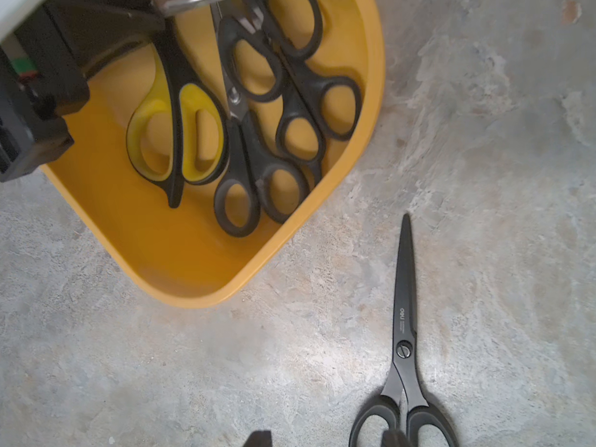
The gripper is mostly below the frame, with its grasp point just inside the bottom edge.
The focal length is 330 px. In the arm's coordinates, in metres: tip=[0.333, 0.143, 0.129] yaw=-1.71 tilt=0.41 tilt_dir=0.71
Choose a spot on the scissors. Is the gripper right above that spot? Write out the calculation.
Scissors: at (180, 95)
Spot straight below the gripper: (386, 306)
Error right in the image ≈ -0.128 m
Error up in the image ≈ 0.119 m
Image right, in the arm's axes = (cos(yaw), sin(yaw)) = (cos(-1.71), sin(-1.71)) = (-0.139, -0.990)
Image up, in the arm's axes = (-sin(yaw), cos(yaw)) = (0.990, -0.139)
Move = error right × image right + error up × image up = -0.128 × (-0.139, -0.990) + 0.119 × (0.990, -0.139) = (0.136, 0.110) m
New position = tip + move = (0.333, 0.143) + (0.136, 0.110) = (0.469, 0.253) m
Distance to move = √(0.136² + 0.110²) = 0.175 m
Lined up (within 0.02 m)? 0.175 ≥ 0.02, so no
